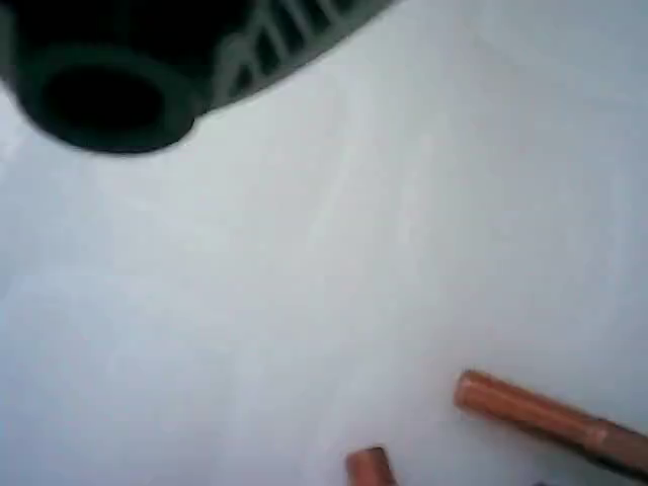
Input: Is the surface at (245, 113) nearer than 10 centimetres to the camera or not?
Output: no
